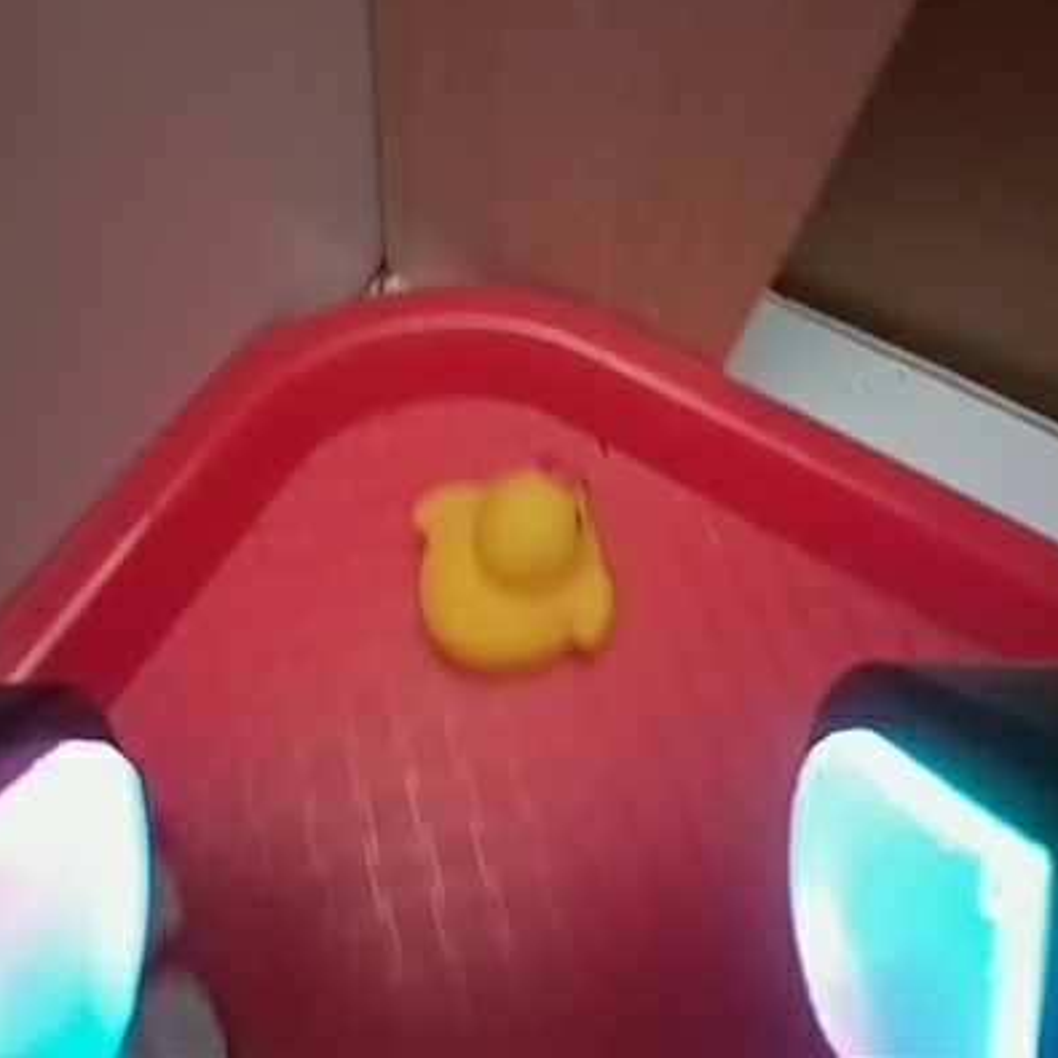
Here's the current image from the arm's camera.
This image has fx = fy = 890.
Q: the duck how wide
(in centimeters)
A: Somewhere near 3.1 cm.
Q: From where this photo was taken, how far away is the duck? (in centimeters)
A: About 14.3 cm.
